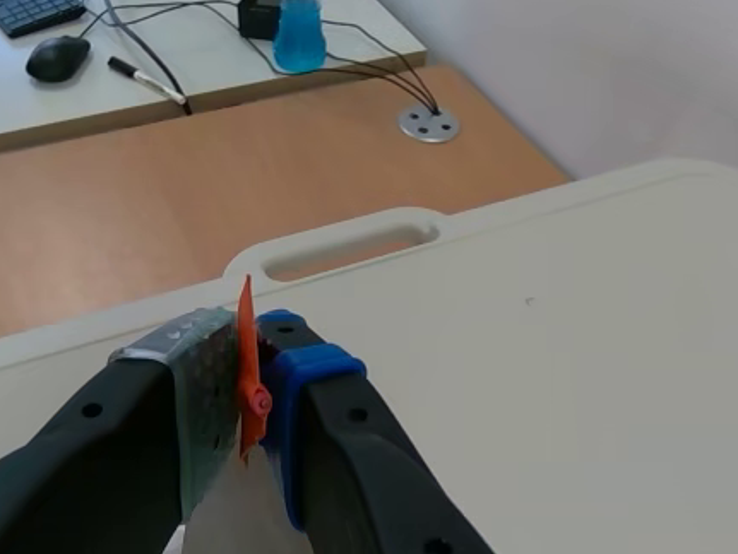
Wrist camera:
<question>Okay, point (x=500, y=549) versus point (x=53, y=74): which one's closer to the camera?</question>
<answer>point (x=500, y=549)</answer>
<question>Estimate the true distance between point (x=507, y=154) and point (x=500, y=549). (in inches) No need to be exact. Number only.</question>
<answer>24</answer>
<question>What is the distance between the camera and point (x=507, y=154)? (in inches) No need to be exact. Number only.</question>
<answer>32</answer>
<question>Estimate the camera's range to point (x=446, y=178). (in inches) No need to be exact. Number only.</question>
<answer>31</answer>
<question>Range to point (x=196, y=151)? (in inches) No need to be exact. Number only.</question>
<answer>30</answer>
<question>Is point (x=404, y=5) less than 93 in from the camera? Reply YES or NO.</question>
<answer>YES.</answer>
<question>Estimate how far from the lens point (x=579, y=515) is. (in inches) No need to be exact. Number only.</question>
<answer>11</answer>
<question>Any idea how far point (x=446, y=178) is from point (x=196, y=151)? (in inches) No need to be exact. Number only.</question>
<answer>11</answer>
